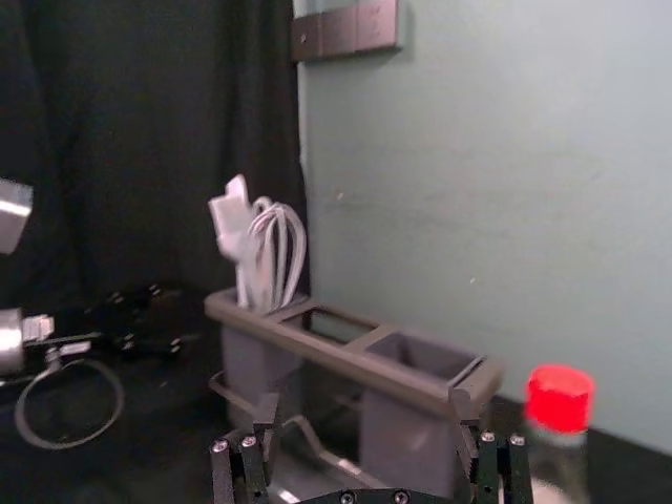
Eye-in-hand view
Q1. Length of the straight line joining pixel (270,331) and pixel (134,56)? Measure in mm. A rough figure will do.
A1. Roughly 691 millimetres

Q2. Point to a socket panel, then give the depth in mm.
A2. (347,29), 800 millimetres

